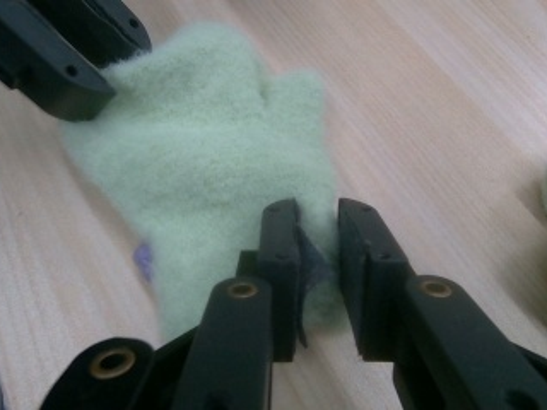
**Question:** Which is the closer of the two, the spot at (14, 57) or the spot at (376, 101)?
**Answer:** spot at (14, 57)

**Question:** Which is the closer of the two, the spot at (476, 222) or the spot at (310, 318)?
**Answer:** spot at (310, 318)

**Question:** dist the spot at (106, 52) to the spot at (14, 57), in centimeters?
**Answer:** 2.4

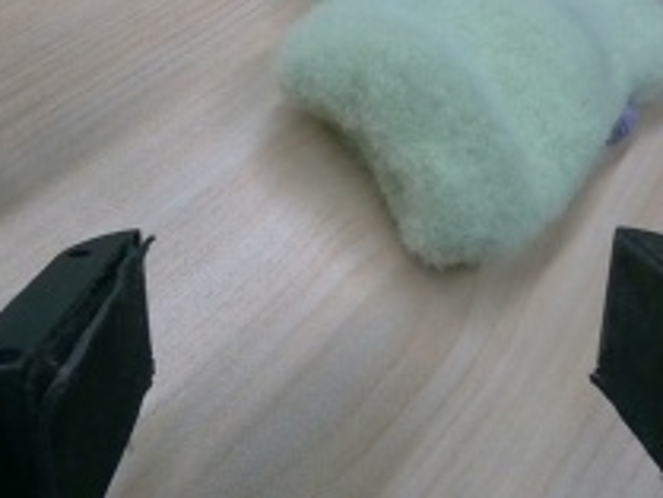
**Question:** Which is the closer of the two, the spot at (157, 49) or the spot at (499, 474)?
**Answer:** spot at (499, 474)

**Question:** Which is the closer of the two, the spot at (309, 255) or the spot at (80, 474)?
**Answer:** spot at (80, 474)

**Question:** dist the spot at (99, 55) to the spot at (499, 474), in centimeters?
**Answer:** 12.6

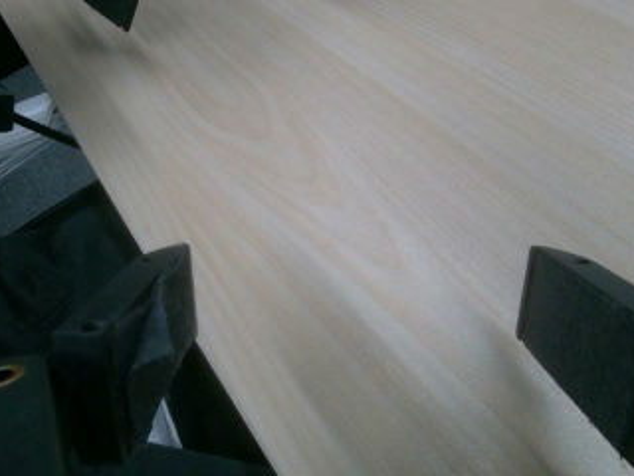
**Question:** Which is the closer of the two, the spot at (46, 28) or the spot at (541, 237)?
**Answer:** spot at (541, 237)

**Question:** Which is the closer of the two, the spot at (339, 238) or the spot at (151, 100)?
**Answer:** spot at (339, 238)

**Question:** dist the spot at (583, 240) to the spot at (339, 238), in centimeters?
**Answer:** 7.2

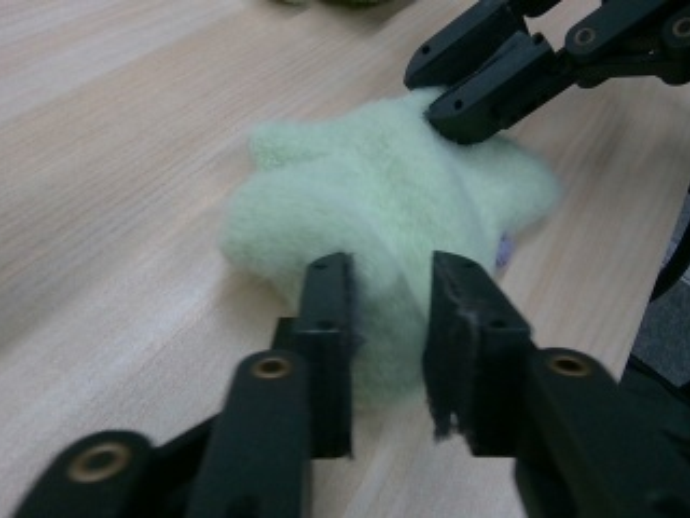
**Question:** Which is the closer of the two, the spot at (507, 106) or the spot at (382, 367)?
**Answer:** spot at (382, 367)

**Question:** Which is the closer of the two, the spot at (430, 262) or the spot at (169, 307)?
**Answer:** spot at (430, 262)

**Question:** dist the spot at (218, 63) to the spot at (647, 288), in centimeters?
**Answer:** 17.6

